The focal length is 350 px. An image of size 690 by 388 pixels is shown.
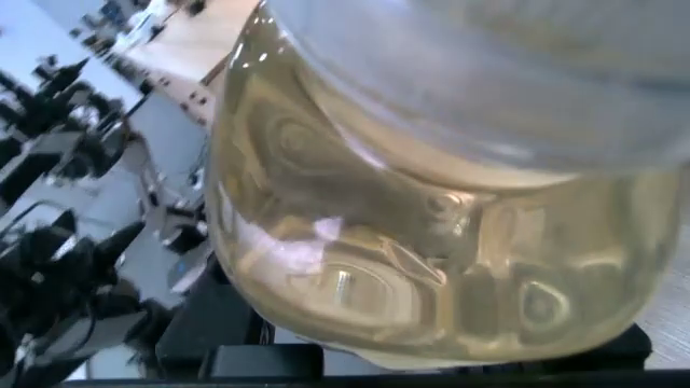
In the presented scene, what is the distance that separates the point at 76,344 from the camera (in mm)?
599

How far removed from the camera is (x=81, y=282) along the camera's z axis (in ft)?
2.02

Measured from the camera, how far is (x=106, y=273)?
2.114 feet

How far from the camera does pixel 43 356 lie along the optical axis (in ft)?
1.88

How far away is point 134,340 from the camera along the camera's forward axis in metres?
0.68
